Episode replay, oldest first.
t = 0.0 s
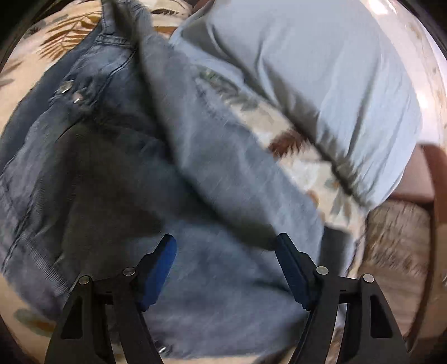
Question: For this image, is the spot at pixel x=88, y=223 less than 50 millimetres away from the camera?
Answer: No

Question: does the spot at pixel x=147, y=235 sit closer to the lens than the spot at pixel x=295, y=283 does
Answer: No

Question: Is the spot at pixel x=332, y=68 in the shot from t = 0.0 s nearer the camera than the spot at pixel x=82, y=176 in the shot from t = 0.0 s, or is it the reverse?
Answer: The spot at pixel x=82, y=176 in the shot from t = 0.0 s

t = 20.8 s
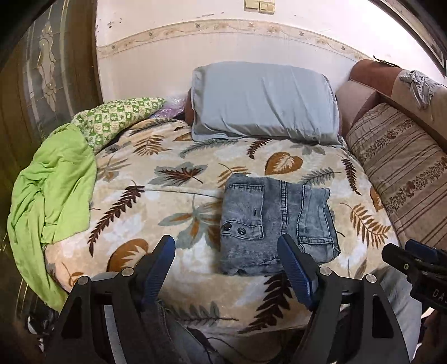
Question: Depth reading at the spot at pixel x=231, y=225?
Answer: Around 347 millimetres

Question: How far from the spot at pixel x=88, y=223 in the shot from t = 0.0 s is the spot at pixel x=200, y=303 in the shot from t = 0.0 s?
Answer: Around 125 millimetres

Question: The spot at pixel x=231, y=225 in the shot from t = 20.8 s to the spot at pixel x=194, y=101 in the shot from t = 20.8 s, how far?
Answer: Around 596 millimetres

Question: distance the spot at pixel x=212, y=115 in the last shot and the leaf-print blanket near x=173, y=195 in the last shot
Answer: Around 383 millimetres

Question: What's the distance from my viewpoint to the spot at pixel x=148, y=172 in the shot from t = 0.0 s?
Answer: Around 138 millimetres

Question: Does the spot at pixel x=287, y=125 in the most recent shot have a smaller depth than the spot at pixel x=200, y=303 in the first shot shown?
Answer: No

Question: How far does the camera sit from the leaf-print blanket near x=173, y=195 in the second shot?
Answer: Around 477 millimetres

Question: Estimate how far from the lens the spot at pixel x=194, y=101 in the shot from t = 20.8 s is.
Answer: Around 689 millimetres

